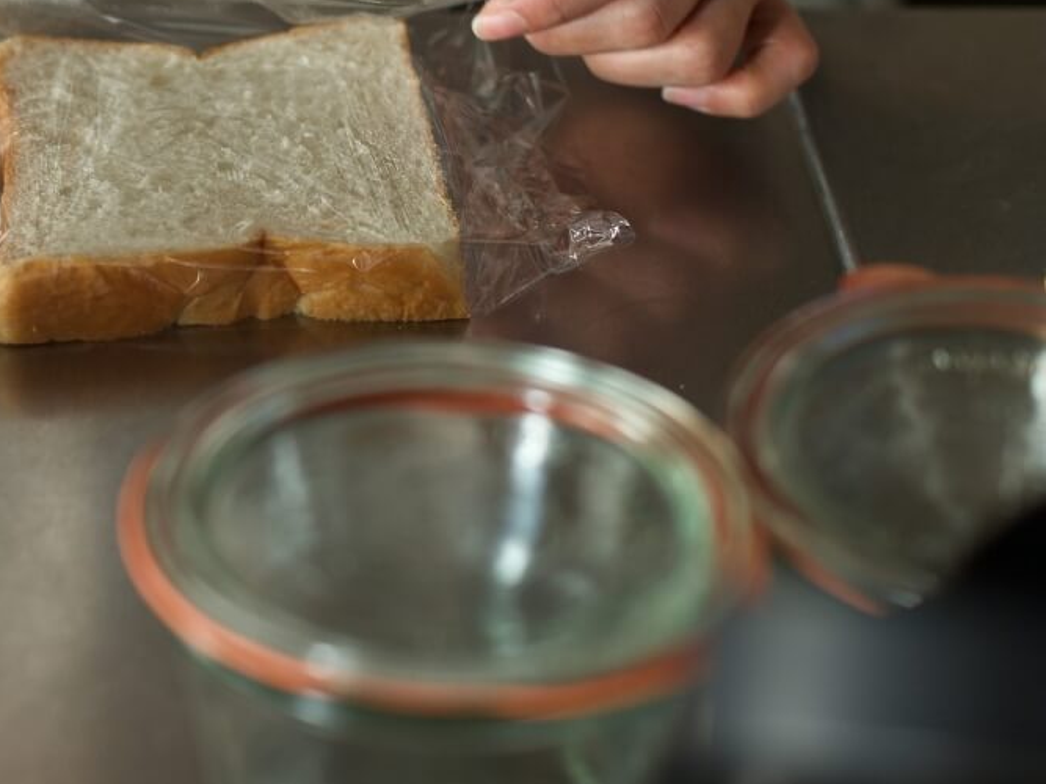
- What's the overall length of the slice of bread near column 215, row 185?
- about 115 millimeters
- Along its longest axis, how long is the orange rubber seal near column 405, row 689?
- about 107 millimeters
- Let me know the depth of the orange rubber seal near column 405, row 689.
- about 488 millimeters
